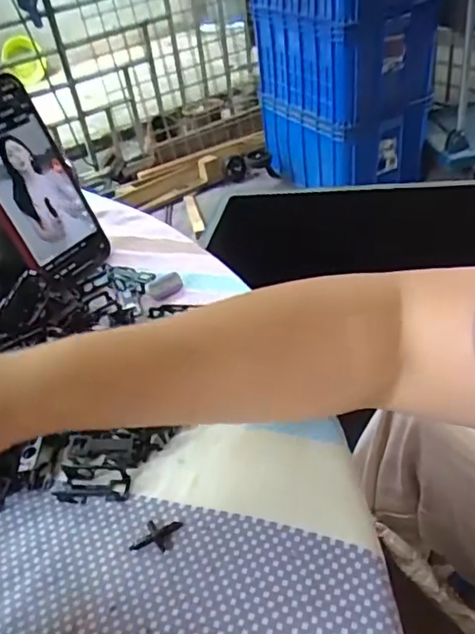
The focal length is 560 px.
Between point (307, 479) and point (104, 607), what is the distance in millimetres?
121

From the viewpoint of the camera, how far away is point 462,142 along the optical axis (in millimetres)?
2099

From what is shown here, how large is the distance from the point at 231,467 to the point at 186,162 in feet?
8.01

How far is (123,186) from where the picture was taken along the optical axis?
2645 mm

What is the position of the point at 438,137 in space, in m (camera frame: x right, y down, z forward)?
(0.812, -0.718, 2.388)

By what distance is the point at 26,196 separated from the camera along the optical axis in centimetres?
45.8

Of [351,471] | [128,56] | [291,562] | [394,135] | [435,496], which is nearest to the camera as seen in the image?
[291,562]

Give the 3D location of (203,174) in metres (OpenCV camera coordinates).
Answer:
(-0.160, -0.650, 2.664)

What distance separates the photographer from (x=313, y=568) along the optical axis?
0.832 feet

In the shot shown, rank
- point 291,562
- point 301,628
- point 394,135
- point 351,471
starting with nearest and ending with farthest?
1. point 301,628
2. point 291,562
3. point 351,471
4. point 394,135

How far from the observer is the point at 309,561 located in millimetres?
257

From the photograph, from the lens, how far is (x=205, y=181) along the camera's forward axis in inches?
105.93

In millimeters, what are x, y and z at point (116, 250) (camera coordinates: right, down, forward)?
(-111, -60, 519)

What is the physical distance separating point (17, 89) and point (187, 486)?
342 millimetres

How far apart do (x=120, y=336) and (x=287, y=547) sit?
13.0 cm

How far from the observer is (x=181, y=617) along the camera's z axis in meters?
0.24

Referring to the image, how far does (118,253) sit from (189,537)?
30.8 cm

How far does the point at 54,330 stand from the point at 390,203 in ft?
2.28

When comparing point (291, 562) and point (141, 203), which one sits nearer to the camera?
point (291, 562)

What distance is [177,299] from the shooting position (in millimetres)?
447

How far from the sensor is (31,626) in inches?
9.65

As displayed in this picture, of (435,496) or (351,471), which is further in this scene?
(435,496)

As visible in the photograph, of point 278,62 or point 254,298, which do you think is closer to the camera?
point 254,298
